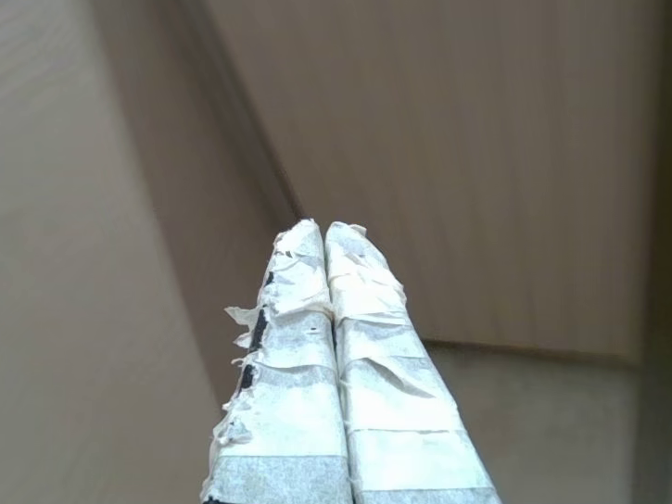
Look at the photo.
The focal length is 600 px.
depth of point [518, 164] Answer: Approximately 632 millimeters.
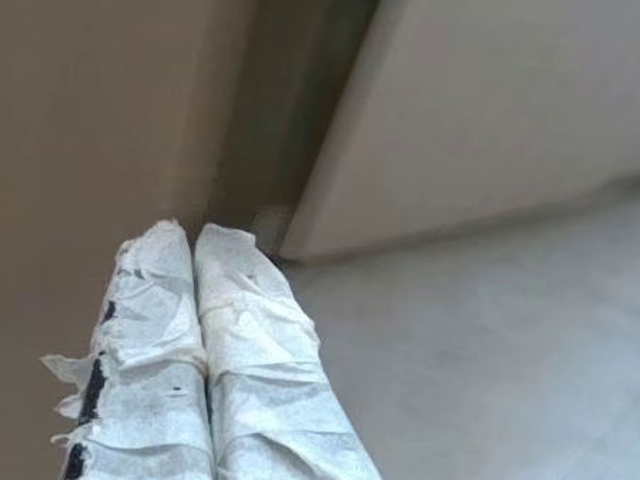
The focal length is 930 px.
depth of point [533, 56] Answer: Approximately 898 millimeters.
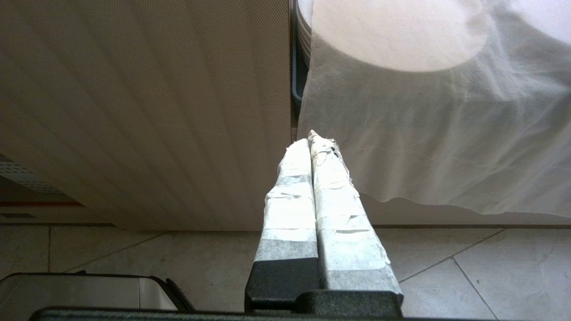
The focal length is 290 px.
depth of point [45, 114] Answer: Approximately 337 millimeters.
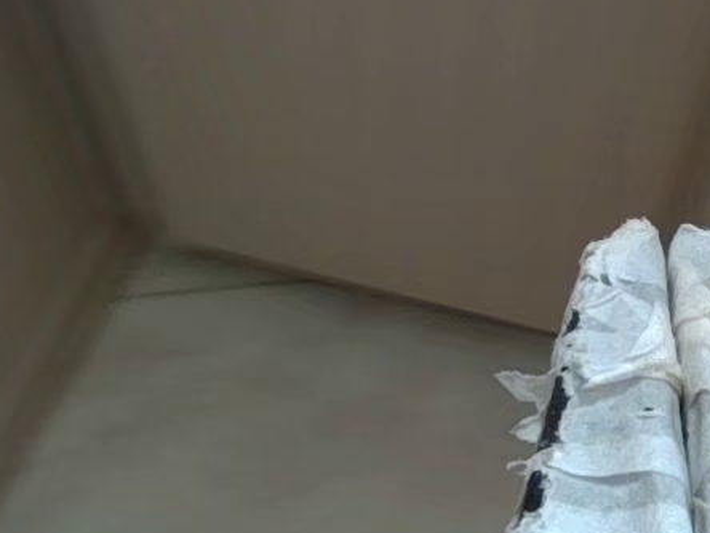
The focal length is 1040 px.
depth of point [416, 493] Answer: Approximately 847 millimeters.
